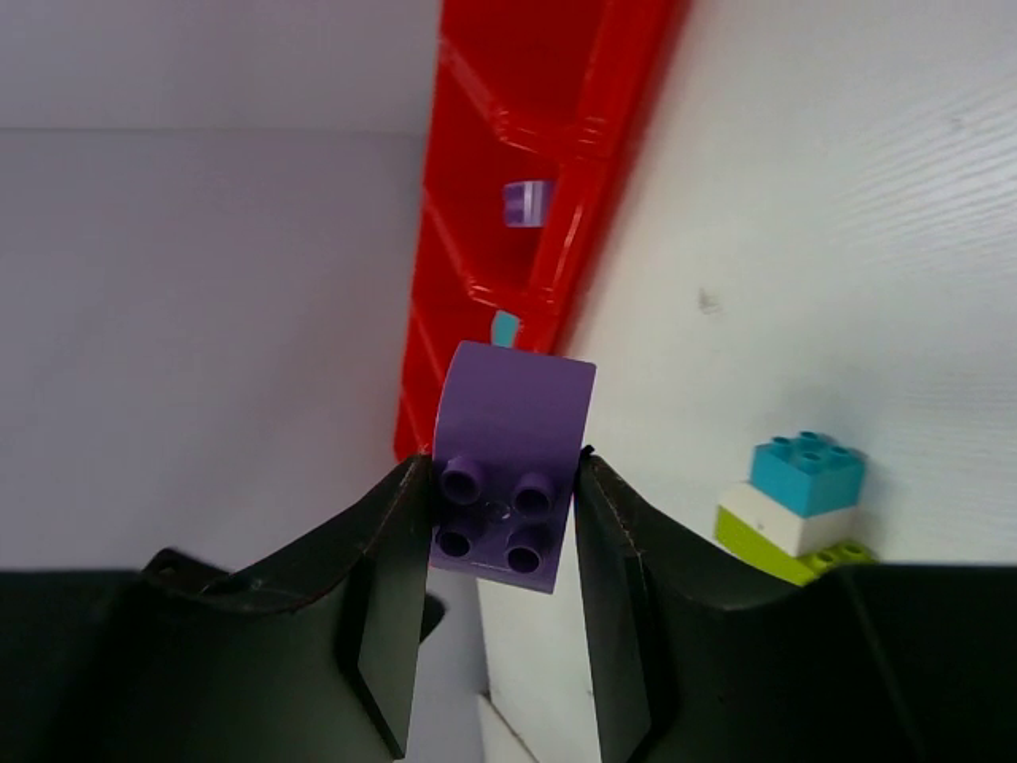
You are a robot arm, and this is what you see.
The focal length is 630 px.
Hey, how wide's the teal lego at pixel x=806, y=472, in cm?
The teal lego at pixel x=806, y=472 measures 4 cm across.
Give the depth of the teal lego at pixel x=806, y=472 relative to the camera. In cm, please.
The teal lego at pixel x=806, y=472 has a depth from the camera of 25 cm.
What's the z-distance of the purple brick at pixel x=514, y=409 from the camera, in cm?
The purple brick at pixel x=514, y=409 has a depth from the camera of 13 cm.
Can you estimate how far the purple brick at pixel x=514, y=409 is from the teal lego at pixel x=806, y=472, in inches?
The Euclidean distance from the teal lego at pixel x=806, y=472 to the purple brick at pixel x=514, y=409 measures 7 in.
